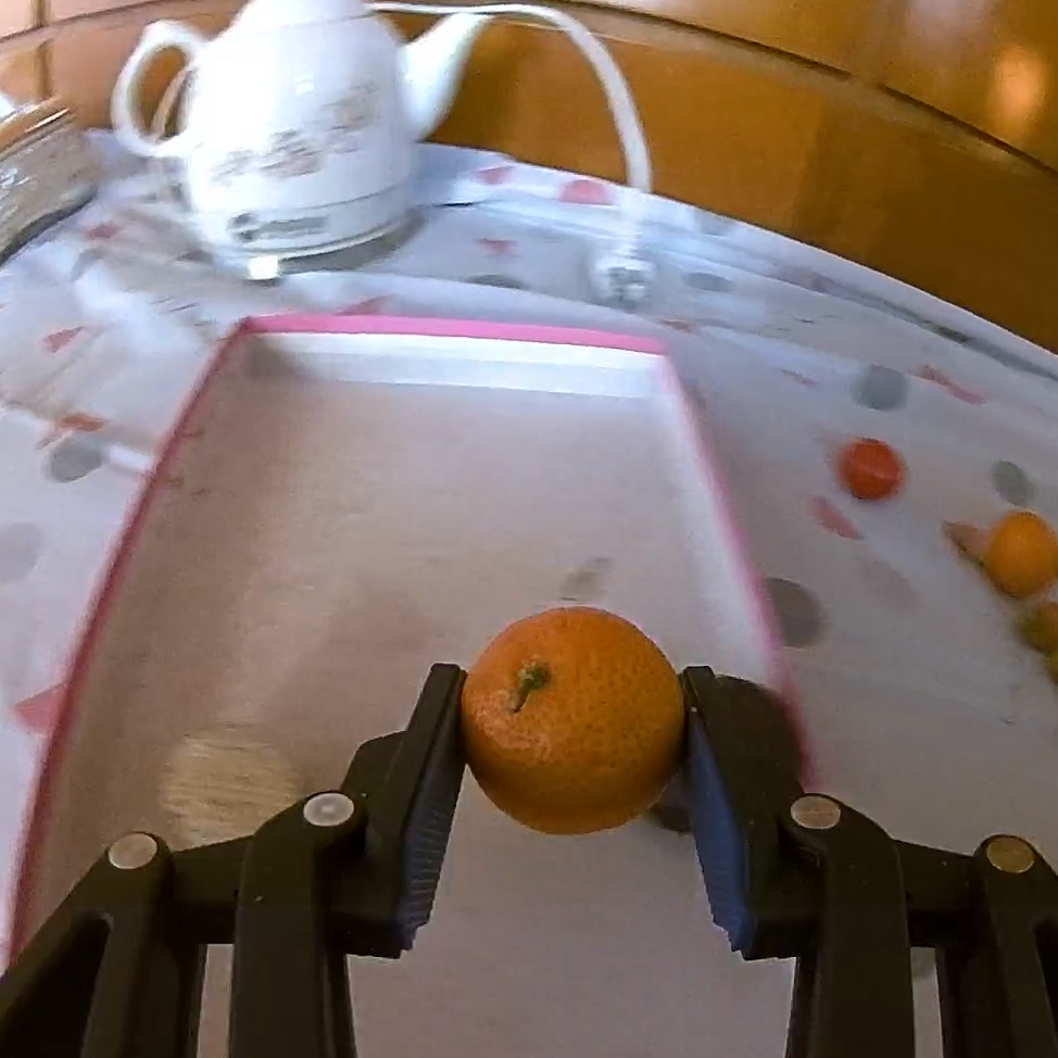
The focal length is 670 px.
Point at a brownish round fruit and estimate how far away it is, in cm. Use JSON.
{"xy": [570, 707], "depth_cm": 9.6}
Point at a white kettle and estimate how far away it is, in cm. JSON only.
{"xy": [304, 109], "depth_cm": 28.1}
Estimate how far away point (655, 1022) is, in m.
0.12
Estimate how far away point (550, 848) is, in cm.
15.2
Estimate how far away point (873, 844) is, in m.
0.07
